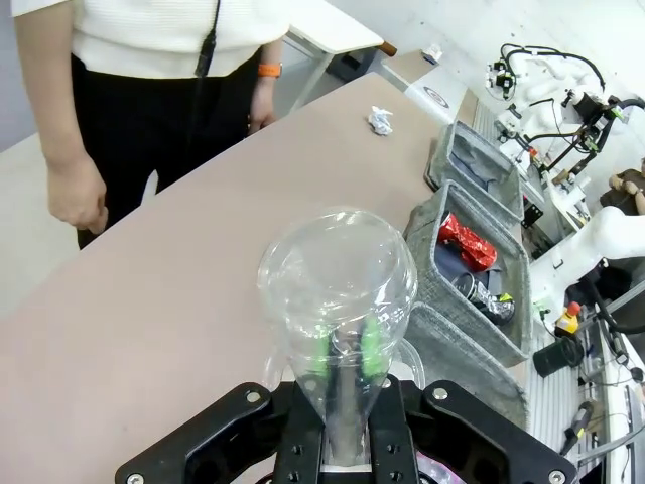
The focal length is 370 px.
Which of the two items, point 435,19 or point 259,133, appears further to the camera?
point 435,19

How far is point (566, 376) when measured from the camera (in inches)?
35.59

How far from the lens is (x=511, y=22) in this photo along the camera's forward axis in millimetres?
2536

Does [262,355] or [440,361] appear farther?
[440,361]

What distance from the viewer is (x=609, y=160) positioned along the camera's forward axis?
2738 mm

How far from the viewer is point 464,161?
906 millimetres

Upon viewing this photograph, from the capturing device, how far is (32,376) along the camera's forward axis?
212mm

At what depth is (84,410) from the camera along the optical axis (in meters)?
0.224

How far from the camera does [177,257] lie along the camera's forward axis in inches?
13.85

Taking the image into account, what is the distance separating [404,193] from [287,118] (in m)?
0.251

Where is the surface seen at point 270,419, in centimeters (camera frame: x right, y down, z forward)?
(-1.7, 5.1, 9.9)

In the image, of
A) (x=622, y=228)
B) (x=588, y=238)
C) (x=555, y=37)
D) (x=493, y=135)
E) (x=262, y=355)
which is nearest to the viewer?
(x=262, y=355)

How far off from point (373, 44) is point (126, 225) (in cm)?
127.5

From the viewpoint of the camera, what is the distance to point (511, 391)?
0.384 m

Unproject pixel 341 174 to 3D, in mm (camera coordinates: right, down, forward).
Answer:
(22, -118, 582)

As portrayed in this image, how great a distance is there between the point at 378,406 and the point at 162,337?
10.23 inches

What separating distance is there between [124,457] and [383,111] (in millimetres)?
753
